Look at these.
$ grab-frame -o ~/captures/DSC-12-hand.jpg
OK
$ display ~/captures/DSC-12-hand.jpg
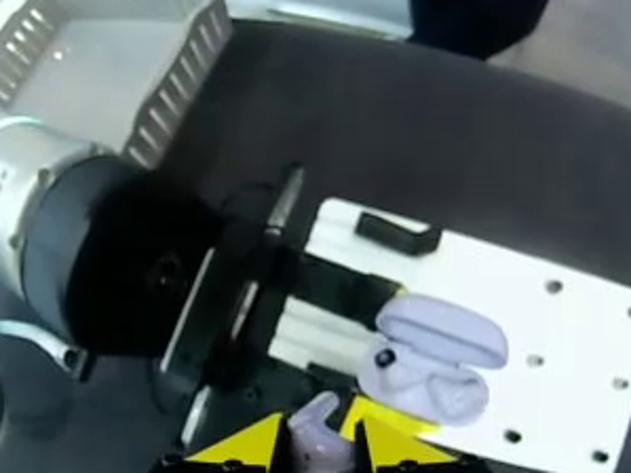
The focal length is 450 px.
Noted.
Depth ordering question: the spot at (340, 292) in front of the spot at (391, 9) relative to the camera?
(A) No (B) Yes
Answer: (B) Yes
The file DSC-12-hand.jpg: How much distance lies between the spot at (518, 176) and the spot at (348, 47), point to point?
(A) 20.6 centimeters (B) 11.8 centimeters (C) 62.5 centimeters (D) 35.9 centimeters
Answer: (A) 20.6 centimeters
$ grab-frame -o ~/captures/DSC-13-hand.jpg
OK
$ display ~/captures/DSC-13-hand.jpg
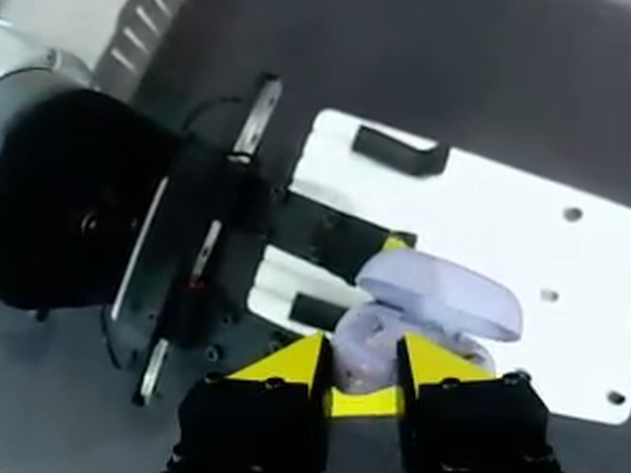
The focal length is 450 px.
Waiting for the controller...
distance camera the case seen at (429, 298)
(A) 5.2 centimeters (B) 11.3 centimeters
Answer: (B) 11.3 centimeters
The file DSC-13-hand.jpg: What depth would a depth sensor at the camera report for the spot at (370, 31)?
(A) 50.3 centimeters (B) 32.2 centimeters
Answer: (B) 32.2 centimeters
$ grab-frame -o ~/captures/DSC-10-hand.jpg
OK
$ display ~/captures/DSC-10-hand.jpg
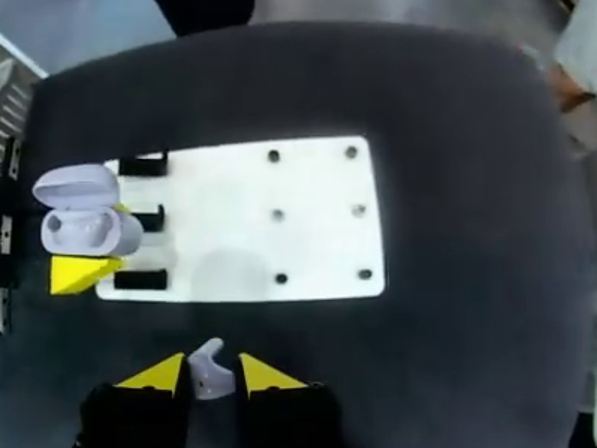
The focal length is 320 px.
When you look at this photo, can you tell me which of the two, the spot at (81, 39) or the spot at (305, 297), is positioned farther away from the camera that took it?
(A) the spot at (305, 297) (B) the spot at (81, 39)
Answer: (B) the spot at (81, 39)
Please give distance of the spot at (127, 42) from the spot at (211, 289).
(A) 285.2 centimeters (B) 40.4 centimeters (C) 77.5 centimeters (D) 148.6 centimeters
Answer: (D) 148.6 centimeters
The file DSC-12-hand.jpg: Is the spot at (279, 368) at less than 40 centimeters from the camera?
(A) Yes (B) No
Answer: (A) Yes
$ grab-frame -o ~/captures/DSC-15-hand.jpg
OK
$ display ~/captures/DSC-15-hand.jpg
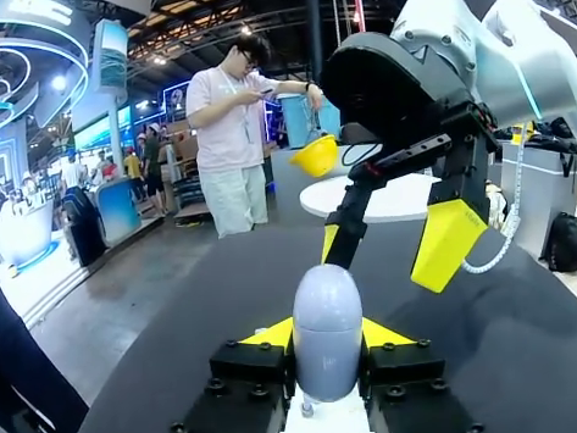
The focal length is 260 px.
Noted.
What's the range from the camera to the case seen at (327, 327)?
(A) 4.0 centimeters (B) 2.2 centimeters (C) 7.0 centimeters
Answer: (C) 7.0 centimeters
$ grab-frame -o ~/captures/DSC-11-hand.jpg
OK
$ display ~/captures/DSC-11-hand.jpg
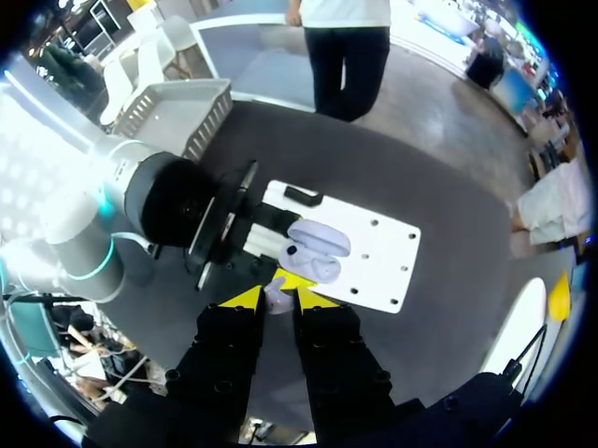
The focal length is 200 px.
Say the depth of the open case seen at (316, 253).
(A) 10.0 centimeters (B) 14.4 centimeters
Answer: (B) 14.4 centimeters
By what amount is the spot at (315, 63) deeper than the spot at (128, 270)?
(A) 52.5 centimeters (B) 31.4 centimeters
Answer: (B) 31.4 centimeters
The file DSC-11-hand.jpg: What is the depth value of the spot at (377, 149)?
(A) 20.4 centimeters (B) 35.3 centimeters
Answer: (B) 35.3 centimeters
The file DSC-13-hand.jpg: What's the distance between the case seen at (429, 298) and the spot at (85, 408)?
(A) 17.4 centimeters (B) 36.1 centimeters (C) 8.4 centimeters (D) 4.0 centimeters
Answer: (B) 36.1 centimeters
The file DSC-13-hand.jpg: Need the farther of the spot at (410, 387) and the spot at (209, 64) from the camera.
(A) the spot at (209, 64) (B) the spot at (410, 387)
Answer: (A) the spot at (209, 64)
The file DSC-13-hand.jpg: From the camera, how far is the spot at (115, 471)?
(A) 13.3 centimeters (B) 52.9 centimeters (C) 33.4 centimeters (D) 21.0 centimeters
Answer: (C) 33.4 centimeters
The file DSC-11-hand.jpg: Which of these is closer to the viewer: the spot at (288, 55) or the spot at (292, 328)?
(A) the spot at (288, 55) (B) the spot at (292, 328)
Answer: (B) the spot at (292, 328)
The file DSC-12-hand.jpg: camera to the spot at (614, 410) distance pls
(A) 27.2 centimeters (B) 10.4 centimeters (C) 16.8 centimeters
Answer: (A) 27.2 centimeters
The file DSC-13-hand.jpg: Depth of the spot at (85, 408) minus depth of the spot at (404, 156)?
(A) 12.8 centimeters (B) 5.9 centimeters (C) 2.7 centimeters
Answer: (B) 5.9 centimeters
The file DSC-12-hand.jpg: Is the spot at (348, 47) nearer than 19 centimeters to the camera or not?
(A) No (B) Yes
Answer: (A) No
